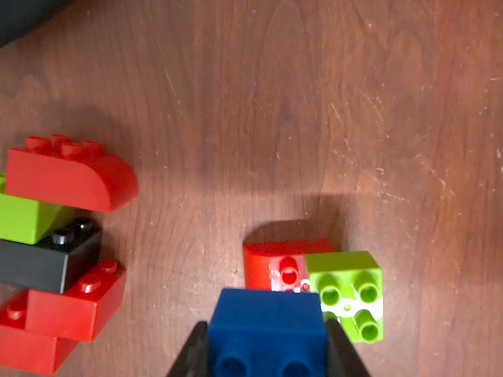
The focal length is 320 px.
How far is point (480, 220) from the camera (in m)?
0.181
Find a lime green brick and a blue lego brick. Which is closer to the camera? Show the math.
Lime green brick: at (3, 216), depth ≈ 14.5 cm
Blue lego brick: at (267, 329), depth ≈ 7.8 cm
Depths: 7.8 < 14.5
Answer: blue lego brick
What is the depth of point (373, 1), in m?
0.170
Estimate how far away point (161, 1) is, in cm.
16.9
